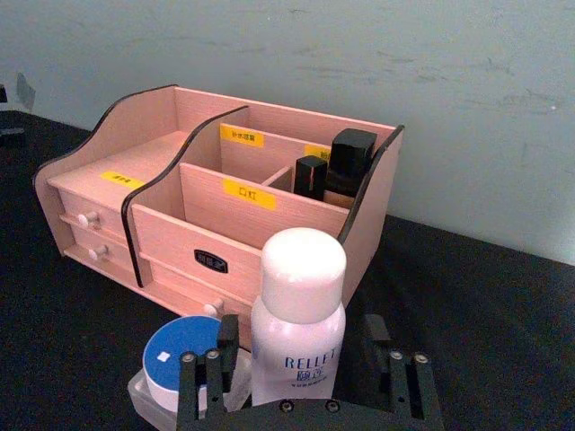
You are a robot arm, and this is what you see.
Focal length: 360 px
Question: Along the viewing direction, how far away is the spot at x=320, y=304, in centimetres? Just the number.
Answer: 13.9

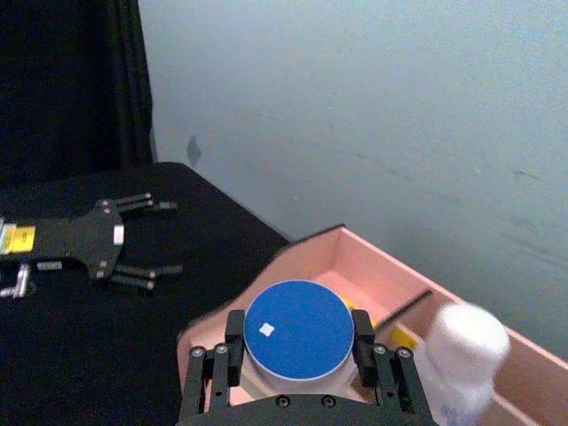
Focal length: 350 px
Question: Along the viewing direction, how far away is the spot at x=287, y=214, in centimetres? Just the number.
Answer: 58.0

